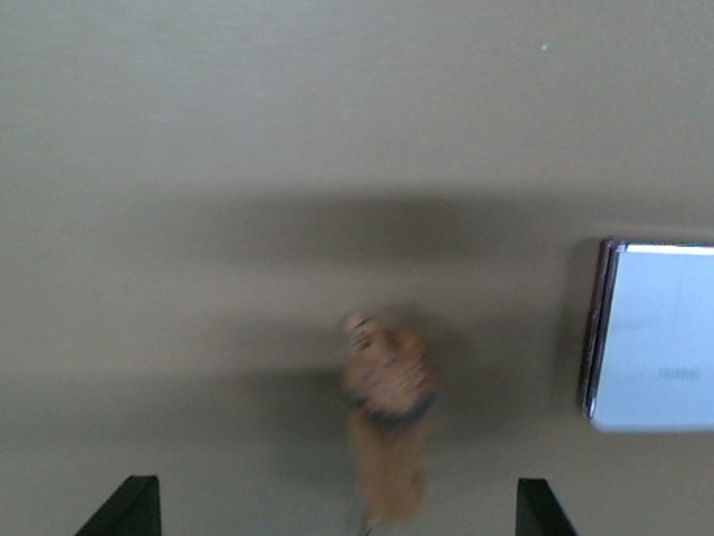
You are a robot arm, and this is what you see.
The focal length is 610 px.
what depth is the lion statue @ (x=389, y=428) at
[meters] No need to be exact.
0.23 m
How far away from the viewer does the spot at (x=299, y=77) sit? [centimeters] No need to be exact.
25 cm
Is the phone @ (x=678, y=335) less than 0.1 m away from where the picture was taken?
no
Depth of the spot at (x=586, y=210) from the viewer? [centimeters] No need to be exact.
26 cm
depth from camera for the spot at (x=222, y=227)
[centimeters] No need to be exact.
27 cm
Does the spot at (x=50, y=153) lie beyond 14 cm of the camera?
yes
